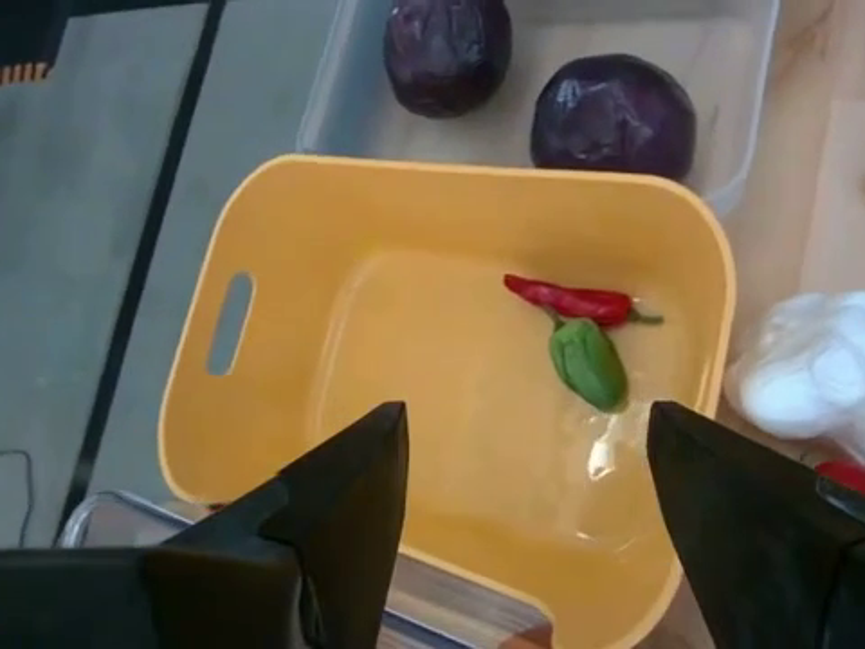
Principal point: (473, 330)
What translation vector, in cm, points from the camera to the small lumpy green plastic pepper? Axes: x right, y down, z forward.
4.5, 1.2, 23.5
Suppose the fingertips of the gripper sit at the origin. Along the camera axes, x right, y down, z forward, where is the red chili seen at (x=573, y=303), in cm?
3.2, -3.1, 14.0
